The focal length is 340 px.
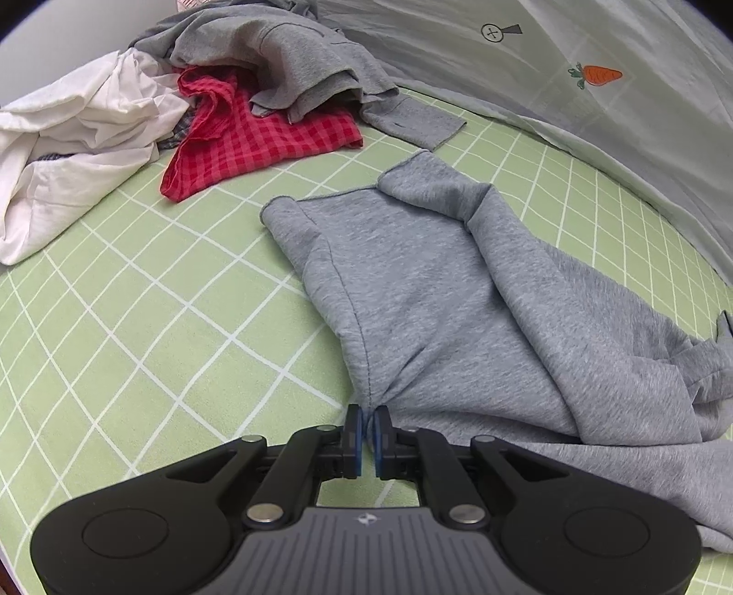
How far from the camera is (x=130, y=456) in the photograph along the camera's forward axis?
0.142 m

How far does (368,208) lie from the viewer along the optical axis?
0.227m

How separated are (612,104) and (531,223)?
25.2 cm

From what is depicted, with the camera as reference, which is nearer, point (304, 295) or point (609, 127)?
point (304, 295)

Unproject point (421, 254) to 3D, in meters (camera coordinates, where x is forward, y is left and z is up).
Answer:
(0.203, -0.034, 0.049)

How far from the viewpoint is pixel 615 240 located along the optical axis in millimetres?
266

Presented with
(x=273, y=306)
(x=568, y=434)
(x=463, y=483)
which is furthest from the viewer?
(x=273, y=306)

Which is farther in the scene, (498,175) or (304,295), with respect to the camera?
(498,175)

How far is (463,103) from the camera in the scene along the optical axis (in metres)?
0.351

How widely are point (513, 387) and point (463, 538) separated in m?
0.116

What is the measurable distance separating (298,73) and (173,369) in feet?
0.841

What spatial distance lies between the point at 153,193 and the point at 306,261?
177mm

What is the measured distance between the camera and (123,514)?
0.050 meters

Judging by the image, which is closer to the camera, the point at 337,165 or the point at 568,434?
the point at 568,434

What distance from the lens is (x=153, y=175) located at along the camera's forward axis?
0.826 ft

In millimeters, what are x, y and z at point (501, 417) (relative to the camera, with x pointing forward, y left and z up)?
(161, -69, -42)

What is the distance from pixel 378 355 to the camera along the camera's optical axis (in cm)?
16.1

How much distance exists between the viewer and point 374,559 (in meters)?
0.049

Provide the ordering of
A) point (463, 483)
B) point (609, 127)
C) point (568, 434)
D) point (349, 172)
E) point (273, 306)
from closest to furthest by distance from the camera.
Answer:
point (463, 483)
point (568, 434)
point (273, 306)
point (349, 172)
point (609, 127)

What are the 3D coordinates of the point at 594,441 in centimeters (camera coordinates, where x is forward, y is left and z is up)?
(14.3, -11.9, -5.6)

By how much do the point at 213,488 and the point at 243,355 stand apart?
117 mm

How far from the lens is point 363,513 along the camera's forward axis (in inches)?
2.41

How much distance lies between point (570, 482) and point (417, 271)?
0.490 feet
